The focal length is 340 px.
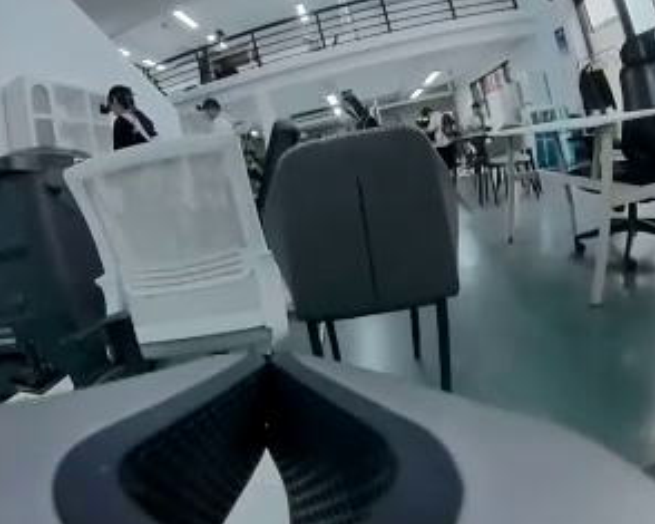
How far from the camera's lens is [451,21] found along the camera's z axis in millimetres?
4404

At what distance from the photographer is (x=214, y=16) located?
15.969 feet

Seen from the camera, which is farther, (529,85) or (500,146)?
(529,85)

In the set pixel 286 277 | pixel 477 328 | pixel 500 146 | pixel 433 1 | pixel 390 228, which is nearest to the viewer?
pixel 390 228

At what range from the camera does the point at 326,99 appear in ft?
18.914

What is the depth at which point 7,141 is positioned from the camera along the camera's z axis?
63.85 inches

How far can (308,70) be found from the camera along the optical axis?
16.772 ft

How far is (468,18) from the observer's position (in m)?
4.343

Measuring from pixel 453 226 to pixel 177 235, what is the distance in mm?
634

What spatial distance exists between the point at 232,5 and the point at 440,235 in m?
6.428

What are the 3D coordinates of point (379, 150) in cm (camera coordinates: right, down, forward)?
(10.2, -20.5, 60.5)

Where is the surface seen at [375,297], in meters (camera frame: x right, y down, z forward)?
(0.106, 0.079, 0.758)

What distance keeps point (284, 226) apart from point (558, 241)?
203.3 centimetres

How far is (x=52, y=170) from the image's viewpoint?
874mm

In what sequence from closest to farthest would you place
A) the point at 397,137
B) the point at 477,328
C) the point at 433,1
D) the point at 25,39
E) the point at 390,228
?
1. the point at 397,137
2. the point at 390,228
3. the point at 477,328
4. the point at 25,39
5. the point at 433,1

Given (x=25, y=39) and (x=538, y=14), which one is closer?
(x=25, y=39)

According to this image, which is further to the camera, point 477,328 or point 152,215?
point 477,328

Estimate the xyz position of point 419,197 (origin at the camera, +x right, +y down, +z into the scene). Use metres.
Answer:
(0.184, -0.123, 0.652)

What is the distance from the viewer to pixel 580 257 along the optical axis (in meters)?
1.717

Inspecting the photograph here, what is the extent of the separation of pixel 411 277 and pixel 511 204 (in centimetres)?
192.3

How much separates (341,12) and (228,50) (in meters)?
2.248

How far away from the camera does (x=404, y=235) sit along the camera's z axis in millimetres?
687

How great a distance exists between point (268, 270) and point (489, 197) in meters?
3.392
